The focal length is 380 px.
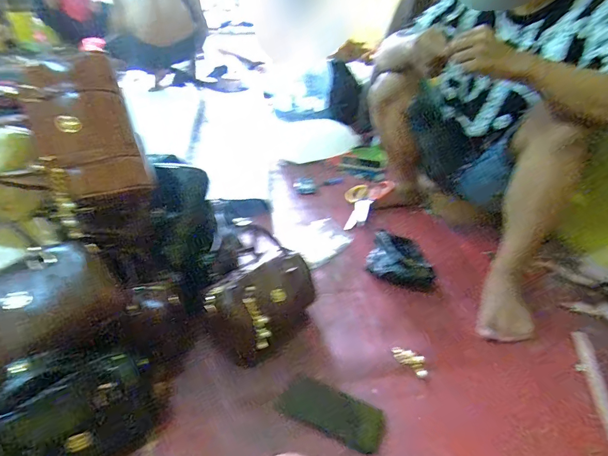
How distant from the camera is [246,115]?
206.9 cm

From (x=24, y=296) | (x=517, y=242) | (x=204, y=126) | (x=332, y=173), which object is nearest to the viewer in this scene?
(x=24, y=296)

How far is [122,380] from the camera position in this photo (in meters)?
0.58

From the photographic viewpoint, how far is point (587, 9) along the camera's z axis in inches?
34.04

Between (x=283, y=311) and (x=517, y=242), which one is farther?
(x=517, y=242)

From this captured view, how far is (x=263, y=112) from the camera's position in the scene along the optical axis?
6.782ft

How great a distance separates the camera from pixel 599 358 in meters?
0.80

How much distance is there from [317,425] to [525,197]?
2.700 feet

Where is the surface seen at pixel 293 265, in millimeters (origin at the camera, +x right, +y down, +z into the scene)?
(-21, 73, 746)

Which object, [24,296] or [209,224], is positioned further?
[209,224]

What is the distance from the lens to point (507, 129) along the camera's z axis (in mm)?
969

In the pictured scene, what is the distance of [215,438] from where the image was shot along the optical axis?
1.998 feet

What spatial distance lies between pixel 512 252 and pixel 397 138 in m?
0.49

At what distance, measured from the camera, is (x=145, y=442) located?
57.7 cm

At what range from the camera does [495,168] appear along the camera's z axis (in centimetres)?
104.1

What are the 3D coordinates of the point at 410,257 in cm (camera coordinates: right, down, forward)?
(25.9, 7.2, 93.7)

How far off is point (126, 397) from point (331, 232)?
0.73 metres

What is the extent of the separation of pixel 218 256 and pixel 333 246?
0.45m

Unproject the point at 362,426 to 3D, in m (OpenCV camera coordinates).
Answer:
(0.098, 0.331, 0.630)

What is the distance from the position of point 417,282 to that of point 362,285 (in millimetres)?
133

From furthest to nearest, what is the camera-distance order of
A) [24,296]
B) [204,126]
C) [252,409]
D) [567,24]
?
[204,126] → [567,24] → [252,409] → [24,296]

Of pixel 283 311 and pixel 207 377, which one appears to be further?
pixel 283 311

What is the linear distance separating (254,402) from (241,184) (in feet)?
4.35
